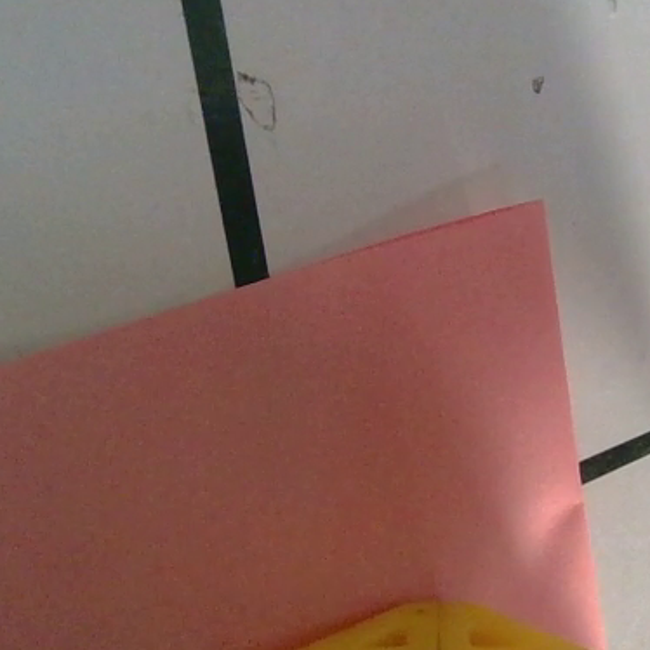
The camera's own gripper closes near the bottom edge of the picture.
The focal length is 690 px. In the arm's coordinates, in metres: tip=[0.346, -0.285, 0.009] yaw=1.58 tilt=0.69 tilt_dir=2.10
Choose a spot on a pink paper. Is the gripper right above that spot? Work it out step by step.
Pink paper: at (120, 517)
Spot straight below the gripper: (429, 635)
Gap right in the picture ≈ -0.038 m
Gap up in the picture ≈ 0.024 m
Picture right, in the arm's axes = (cos(yaw), sin(yaw)) = (cos(1.58), sin(1.58)) = (-0.009, 1.000)
Picture up, in the arm's axes = (-sin(yaw), cos(yaw)) = (-1.000, -0.009)
Move = gap right × picture right + gap up × picture up = -0.038 × (-0.009, 1.000) + 0.024 × (-1.000, -0.009) = (-0.024, -0.038) m
Goal = tip + move = (0.346, -0.285) + (-0.024, -0.038) = (0.322, -0.323) m
Distance to move = √((-0.024)² + (-0.038)²) = 0.045 m
Lined up (within 0.02 m)? 0.045 ≥ 0.02, so no
